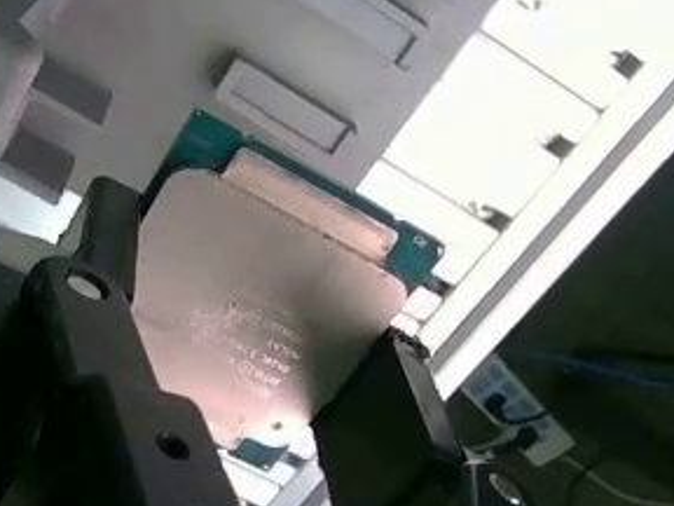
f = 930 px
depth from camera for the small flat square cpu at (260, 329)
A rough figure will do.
15cm

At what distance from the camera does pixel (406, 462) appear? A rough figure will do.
13cm

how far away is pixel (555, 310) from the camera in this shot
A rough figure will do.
140cm

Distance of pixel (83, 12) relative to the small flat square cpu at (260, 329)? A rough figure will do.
25cm

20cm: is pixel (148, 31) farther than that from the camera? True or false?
true

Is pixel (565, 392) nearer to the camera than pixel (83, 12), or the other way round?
pixel (83, 12)

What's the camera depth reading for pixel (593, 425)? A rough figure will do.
150cm

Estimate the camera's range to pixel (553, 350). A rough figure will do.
143cm

